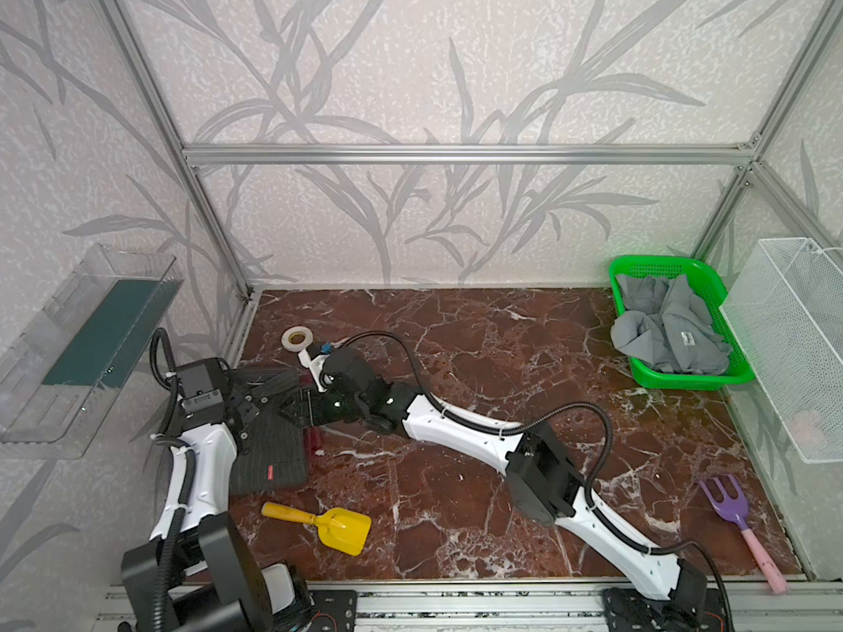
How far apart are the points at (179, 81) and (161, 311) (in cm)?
45.3
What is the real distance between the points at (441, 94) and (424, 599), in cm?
93.3
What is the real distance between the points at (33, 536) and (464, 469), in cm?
68.1
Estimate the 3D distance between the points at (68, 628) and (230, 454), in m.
0.441
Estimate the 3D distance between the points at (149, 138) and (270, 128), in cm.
22.8
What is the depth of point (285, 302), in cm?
122.6
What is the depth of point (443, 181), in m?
1.048
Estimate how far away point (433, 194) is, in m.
1.073
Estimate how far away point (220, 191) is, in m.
1.052
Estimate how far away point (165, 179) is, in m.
0.948
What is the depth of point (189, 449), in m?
0.545
